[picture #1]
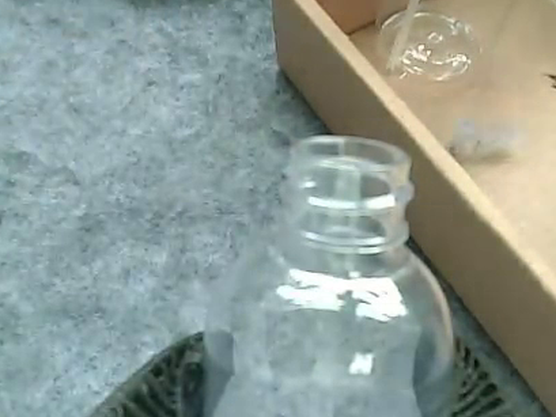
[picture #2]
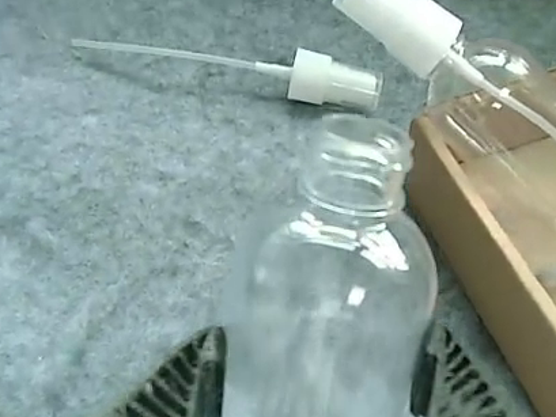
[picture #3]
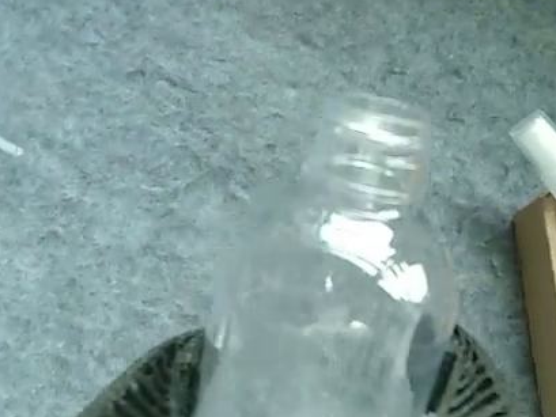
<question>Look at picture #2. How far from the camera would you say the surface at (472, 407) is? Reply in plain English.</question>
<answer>It's roughly 9.9 cm from the lens.</answer>
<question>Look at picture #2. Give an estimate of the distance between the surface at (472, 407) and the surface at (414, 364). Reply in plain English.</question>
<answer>Approximately 2.2 cm.</answer>
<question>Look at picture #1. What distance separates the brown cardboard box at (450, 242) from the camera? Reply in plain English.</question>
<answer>Roughly 16.1 cm.</answer>
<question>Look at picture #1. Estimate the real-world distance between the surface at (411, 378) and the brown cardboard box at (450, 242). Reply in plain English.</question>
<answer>7.7 cm or so.</answer>
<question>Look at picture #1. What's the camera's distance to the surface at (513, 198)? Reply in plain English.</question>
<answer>Somewhere near 19.1 cm.</answer>
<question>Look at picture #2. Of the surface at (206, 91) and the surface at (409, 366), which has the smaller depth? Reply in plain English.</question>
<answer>The surface at (409, 366), by the look of it.</answer>
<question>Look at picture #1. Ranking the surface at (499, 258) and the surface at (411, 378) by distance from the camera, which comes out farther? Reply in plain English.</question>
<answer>The more distant is the surface at (499, 258).</answer>
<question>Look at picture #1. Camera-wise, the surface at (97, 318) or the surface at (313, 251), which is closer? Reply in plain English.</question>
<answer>The surface at (313, 251).</answer>
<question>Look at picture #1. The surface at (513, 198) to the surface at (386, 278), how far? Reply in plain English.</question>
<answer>Roughly 11.7 cm.</answer>
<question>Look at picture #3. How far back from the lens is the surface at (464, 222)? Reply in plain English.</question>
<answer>32.4 cm, roughly.</answer>
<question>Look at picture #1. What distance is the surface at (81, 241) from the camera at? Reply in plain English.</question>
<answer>Close to 18.6 cm.</answer>
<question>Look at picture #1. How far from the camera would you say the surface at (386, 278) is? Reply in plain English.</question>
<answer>Close to 9.0 cm.</answer>
